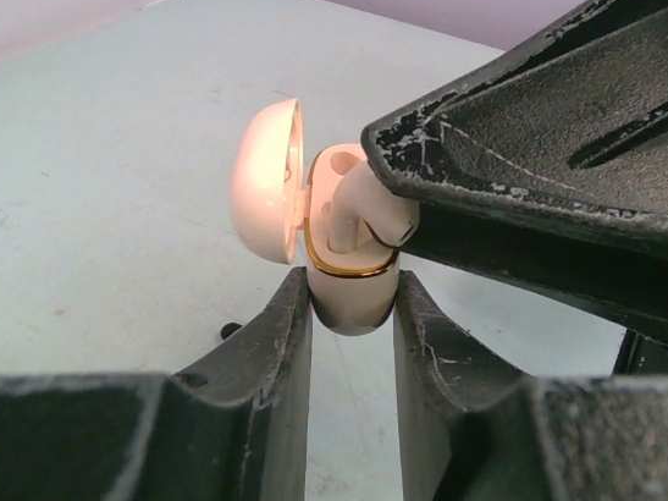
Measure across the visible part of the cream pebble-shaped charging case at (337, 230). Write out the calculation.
True size ≈ 4.9 cm
Endpoints: (243, 136), (395, 289)
Apparent size = √((395 − 243)² + (289 − 136)²) = 216 px
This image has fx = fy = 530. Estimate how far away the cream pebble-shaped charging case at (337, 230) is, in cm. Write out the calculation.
Distance from the camera = focal length × true size / apparent size = 530 × 4.9 / 216 = 12.0 cm
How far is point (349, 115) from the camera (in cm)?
54.0
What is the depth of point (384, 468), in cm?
28.0
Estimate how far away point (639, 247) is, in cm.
8.6
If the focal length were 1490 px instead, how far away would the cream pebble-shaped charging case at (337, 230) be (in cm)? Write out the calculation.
Distance from the camera = focal length × true size / apparent size = 1490 × 4.9 / 216 = 33.8 cm
